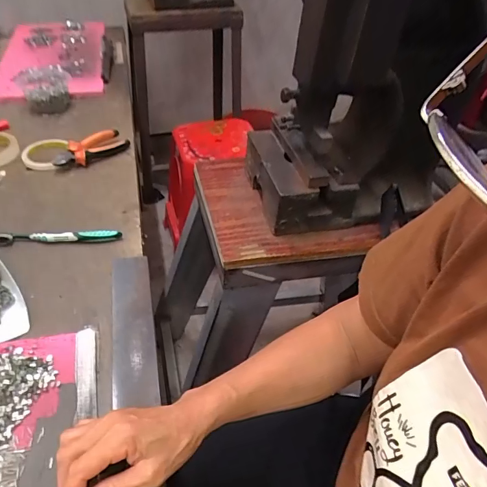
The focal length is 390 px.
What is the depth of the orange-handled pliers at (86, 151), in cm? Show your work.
Opposite edges: (52, 164), (128, 139)
Physical span across the view ≈ 15.0 cm
Apparent span = √((128 - 52)² + (164 - 139)²) = 80 px
Depth = focal length · physical span / apparent span = 390 · 15.0 / 80 = 73.1 cm
